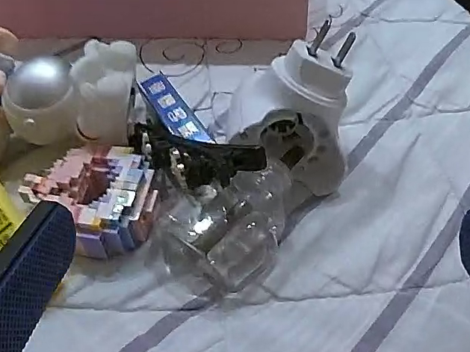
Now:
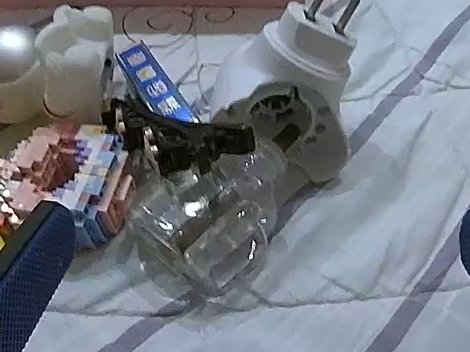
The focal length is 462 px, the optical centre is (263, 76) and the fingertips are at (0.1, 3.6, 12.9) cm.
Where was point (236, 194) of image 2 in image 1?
[249, 205]
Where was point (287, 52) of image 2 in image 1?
[293, 84]
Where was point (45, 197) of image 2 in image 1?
[82, 209]
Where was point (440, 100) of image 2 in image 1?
[428, 123]
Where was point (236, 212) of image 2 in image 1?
[247, 223]
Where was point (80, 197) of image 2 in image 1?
[113, 208]
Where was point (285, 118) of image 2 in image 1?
[290, 140]
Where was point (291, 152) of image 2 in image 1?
[296, 169]
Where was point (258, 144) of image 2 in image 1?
[268, 162]
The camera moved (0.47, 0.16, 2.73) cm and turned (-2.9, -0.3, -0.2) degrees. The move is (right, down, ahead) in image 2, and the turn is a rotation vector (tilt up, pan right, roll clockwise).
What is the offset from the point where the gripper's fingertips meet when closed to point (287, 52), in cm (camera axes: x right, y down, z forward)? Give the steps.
Match in image 1: (293, 84)
Lens distortion: small
With the camera's turn undone = (293, 84) rotated by (2.9, 0.3, 0.2) degrees = (295, 61)
Parallax in y = 61 - 52 = 9 px, too small to triangulate
Depth by eye ≈ 16.1 cm
Right of the camera = (x - centre x) × depth / focal length = (287 - 263) × 16.1 / 462 = 0.8 cm
Down from the camera = (y - centre y) × depth / focal length = (52 - 76) × 16.1 / 462 = -0.8 cm
Offset = (right, down, depth) - fingertips = (0.8, -0.8, 16.1) - (0.1, 3.6, 12.9) = (0.7, -4.4, 3.2) cm
Would the fingertips close on that exact spot? no
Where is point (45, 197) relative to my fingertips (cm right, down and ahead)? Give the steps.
Match in image 1: (82, 209)
Lens distortion: too large to triangulate
Depth by eye ≈ 14.3 cm
Right of the camera ≈ -7.5 cm
Down from the camera ≈ 4.2 cm
Offset = (right, down, depth) - fingertips = (-7.5, 4.2, 14.3) - (0.1, 3.6, 12.9) = (-7.6, 0.6, 1.4) cm
Would the fingertips close on that exact spot? no
